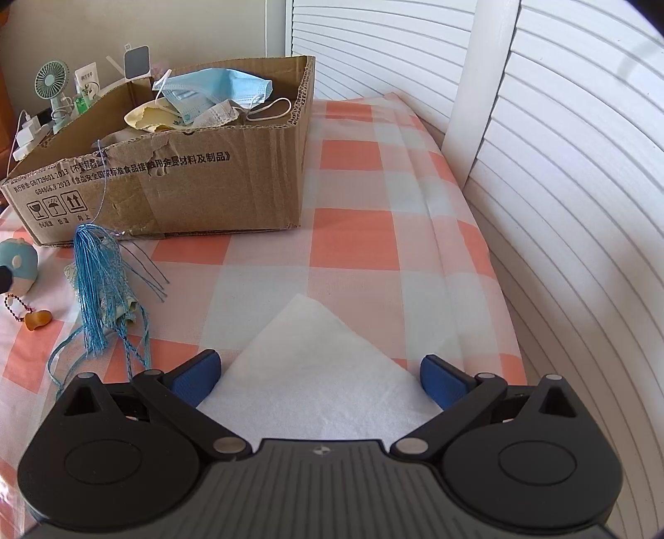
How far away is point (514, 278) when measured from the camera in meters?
0.273

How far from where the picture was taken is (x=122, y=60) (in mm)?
569

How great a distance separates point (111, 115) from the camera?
27.3cm

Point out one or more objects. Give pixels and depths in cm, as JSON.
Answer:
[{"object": "white folded cloth", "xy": [320, 373], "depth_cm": 14.5}, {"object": "cardboard box", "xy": [199, 187], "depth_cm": 16.7}, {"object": "blue face mask", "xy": [216, 93], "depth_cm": 29.4}, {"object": "blue tassel sachet", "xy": [100, 282], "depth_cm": 14.6}]

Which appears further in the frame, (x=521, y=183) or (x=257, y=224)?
(x=521, y=183)

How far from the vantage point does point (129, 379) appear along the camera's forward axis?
0.453 feet

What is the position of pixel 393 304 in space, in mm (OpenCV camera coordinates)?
(40, 11, 170)

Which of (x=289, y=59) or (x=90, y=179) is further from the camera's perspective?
(x=289, y=59)

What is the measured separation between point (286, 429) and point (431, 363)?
0.070 meters

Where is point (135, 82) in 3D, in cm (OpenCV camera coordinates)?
(-24.5, -26.7, 28.8)

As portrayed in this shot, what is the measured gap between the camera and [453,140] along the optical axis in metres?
0.290

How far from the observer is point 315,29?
555mm

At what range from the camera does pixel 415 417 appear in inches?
5.14

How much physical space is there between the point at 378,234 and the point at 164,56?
36.51 inches

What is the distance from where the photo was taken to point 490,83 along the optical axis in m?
0.213

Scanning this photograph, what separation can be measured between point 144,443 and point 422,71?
0.466m

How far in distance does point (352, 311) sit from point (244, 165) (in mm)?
100

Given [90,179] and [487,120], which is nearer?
[90,179]
